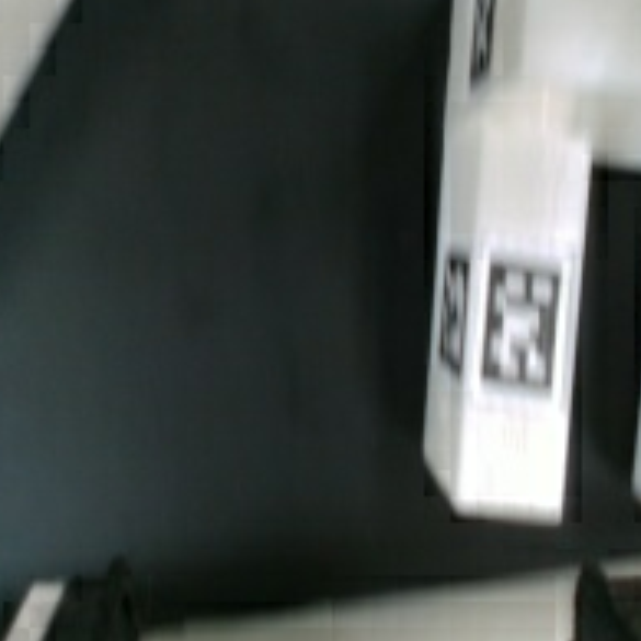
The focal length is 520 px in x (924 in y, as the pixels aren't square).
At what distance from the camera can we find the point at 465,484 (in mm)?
142

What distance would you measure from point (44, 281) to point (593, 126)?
0.551 ft

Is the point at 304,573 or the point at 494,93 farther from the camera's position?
the point at 304,573

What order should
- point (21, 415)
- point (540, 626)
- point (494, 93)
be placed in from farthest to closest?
1. point (21, 415)
2. point (540, 626)
3. point (494, 93)

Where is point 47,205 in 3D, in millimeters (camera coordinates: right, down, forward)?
(-91, -22, 174)

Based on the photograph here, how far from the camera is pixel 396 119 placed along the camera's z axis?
6.63 inches

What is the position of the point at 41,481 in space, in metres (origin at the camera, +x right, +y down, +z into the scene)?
(-0.096, 0.031, 0.180)

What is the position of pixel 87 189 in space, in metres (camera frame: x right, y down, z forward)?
(-0.077, -0.025, 0.174)

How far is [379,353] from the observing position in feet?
0.565

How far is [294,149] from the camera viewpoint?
170mm

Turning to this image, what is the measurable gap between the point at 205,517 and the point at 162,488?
1.6 cm

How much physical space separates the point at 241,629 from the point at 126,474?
1.95 inches

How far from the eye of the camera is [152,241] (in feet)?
0.570

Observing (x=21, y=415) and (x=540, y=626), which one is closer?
(x=540, y=626)

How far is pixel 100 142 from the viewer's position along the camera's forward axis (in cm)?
17.3

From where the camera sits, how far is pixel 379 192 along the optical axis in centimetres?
17.0

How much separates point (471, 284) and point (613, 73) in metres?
0.049

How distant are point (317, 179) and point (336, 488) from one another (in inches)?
2.31

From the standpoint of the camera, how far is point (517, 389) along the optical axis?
14.2cm

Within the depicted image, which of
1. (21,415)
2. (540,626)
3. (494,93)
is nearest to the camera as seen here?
(494,93)

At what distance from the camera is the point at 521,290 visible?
141 millimetres
